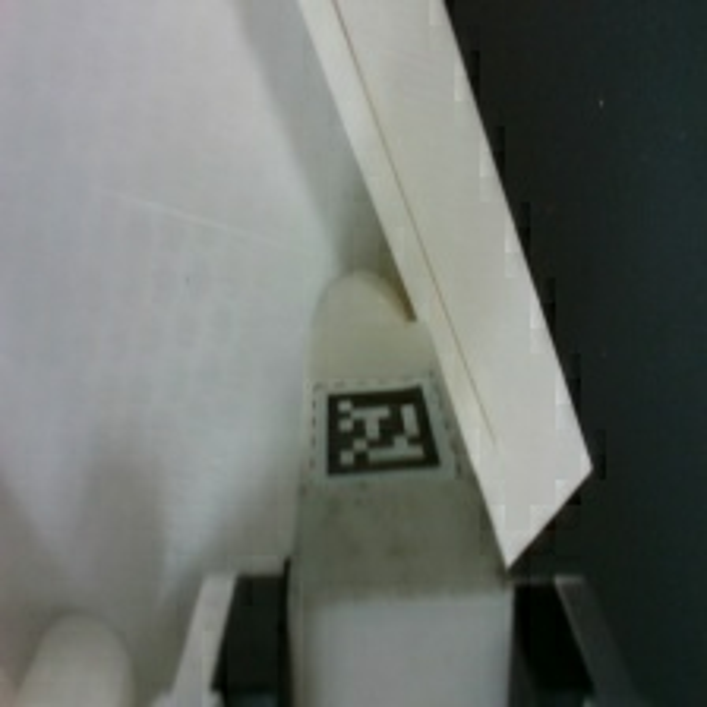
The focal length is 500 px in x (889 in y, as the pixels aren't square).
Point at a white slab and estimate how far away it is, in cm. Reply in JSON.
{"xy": [399, 83], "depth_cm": 11.9}
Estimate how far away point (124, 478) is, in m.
0.161
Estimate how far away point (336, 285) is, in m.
0.150
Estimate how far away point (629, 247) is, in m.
0.160
